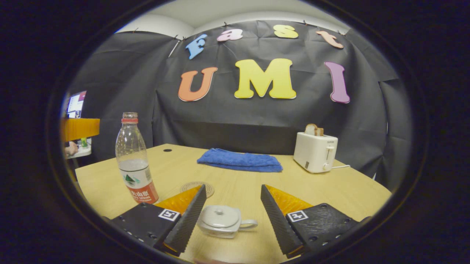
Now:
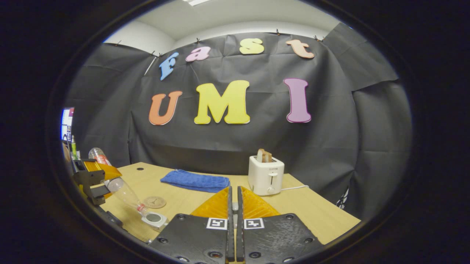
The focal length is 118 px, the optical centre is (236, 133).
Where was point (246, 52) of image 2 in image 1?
[282, 36]
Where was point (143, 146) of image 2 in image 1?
[170, 125]
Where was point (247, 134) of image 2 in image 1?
[294, 110]
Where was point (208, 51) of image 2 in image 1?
[241, 32]
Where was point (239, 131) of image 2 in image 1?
[285, 106]
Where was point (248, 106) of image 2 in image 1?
[293, 82]
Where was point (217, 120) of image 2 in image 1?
[261, 94]
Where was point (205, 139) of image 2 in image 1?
[248, 114]
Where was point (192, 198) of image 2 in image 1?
[244, 181]
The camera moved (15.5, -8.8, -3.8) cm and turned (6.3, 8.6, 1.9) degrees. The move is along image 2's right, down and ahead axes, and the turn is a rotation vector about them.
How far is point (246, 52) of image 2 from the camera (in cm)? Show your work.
Match in image 1: (282, 36)
Lens distortion: too large to triangulate
Estimated depth ≈ 70.9 cm
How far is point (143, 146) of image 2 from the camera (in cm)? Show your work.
Match in image 1: (170, 125)
Lens distortion: too large to triangulate
Estimated depth ≈ 76.9 cm
